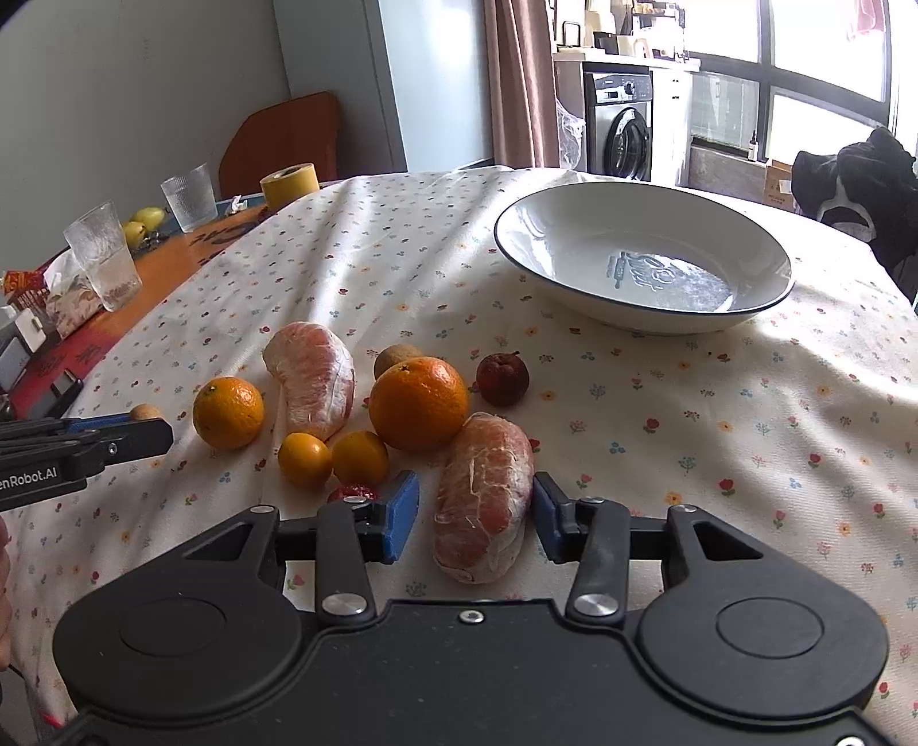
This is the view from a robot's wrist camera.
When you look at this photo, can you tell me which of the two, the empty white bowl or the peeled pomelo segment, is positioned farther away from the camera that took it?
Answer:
Looks like the empty white bowl.
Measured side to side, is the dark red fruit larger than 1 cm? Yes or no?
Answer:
Yes
